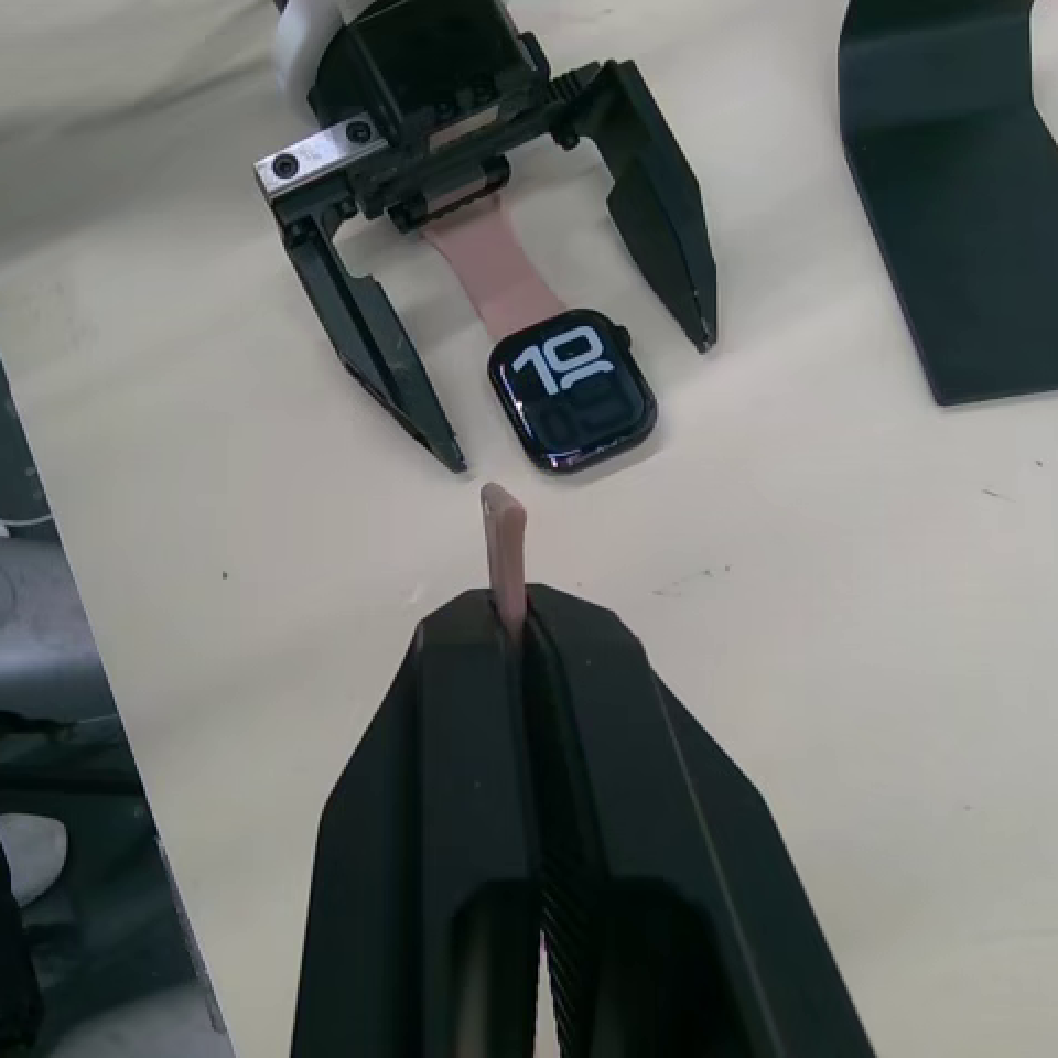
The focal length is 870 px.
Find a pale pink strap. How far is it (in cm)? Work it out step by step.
Location: (477, 241)
Edges: (463, 287), (524, 251)
Size in pixels = √((524 − 463)² + (287 − 251)²) = 71 px
Physical size ≈ 2.1 cm
Depth = focal length × physical size ÷ size in pixels = 870 × 2.1 ÷ 71 = 25.7 cm
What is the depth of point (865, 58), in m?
0.24
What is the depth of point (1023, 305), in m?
0.21
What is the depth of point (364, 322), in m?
0.21
